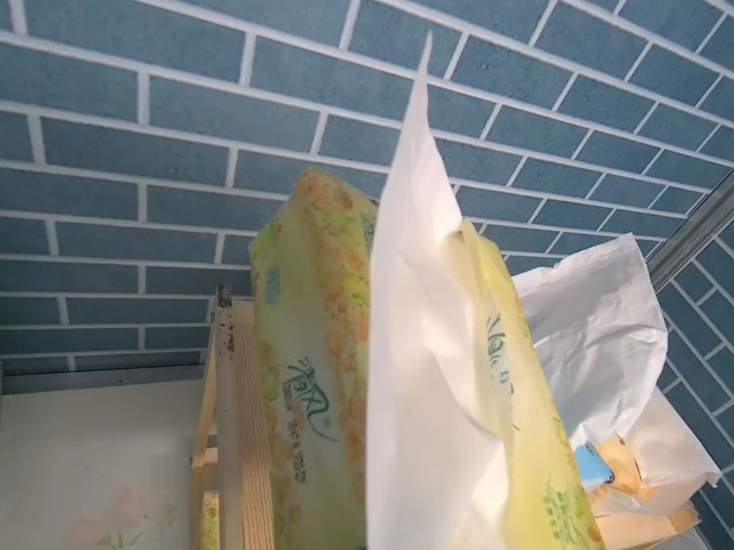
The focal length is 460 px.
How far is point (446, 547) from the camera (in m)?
0.09
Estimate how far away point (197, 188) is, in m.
0.37
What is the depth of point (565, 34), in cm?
37.1
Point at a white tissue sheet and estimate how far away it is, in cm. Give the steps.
Pixel: (591, 304)
Edge pixels: (573, 254), (630, 427)
Size in the image = sqrt((630 - 573)**2 + (427 - 254)**2) = 182 px
Actual size ~ 11.3 cm
Depth = focal length * actual size / size in the image = 460 * 11.3 / 182 = 28.6 cm
